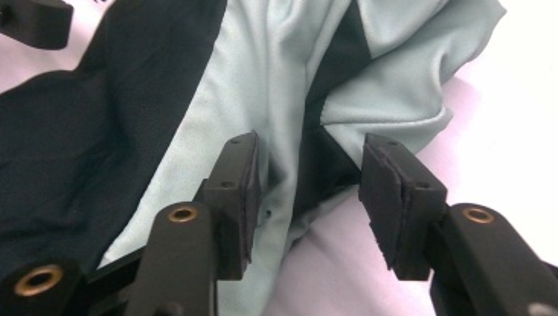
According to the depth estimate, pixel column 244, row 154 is 8.2 cm from the camera.
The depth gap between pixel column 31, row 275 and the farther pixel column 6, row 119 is 11.9 cm.
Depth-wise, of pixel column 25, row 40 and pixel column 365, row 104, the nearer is pixel column 365, row 104.
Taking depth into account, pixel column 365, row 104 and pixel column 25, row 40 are 13.8 cm apart.
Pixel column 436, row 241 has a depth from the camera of 6.8 cm.
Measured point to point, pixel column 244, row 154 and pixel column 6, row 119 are 16.3 cm apart.
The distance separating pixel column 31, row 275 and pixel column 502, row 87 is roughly 19.3 cm.
